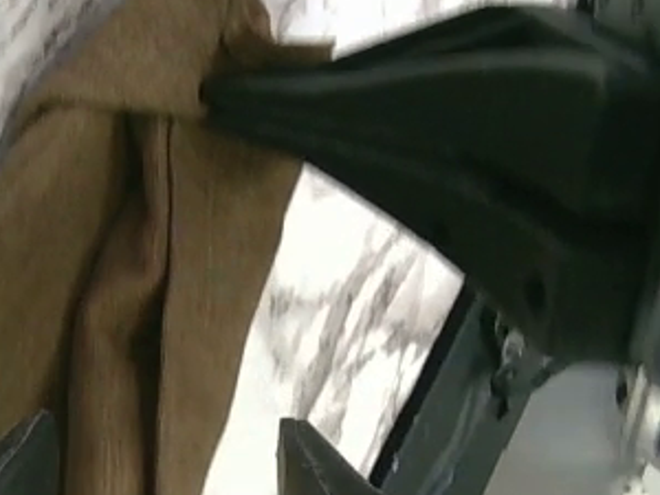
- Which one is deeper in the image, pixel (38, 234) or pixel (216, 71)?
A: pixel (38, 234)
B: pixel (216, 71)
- B: pixel (216, 71)
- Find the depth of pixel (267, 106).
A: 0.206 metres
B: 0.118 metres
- A: 0.206 metres
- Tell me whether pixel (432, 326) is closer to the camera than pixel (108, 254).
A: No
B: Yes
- A: No
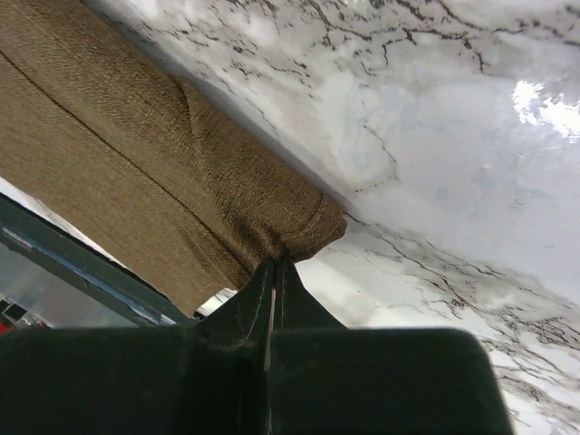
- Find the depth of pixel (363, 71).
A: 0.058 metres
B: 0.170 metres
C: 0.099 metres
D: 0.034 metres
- C: 0.099 metres
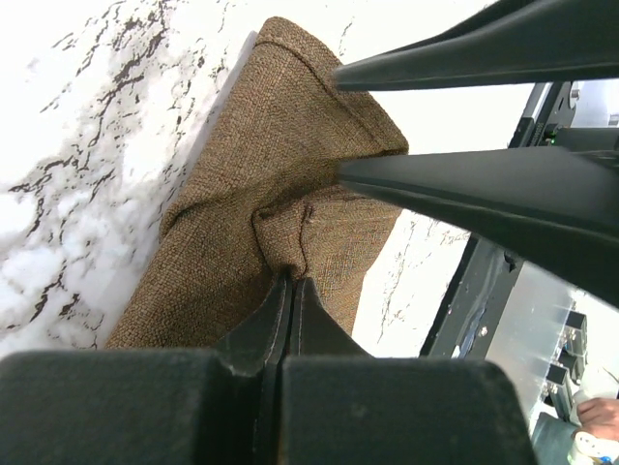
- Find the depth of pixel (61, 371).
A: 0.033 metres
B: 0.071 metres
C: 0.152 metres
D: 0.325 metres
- A: 0.033 metres
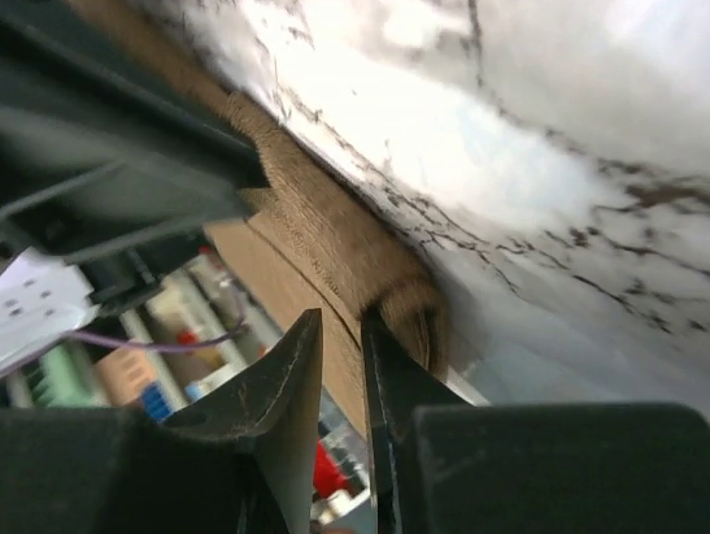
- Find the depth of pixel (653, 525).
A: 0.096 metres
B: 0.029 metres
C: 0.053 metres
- B: 0.029 metres
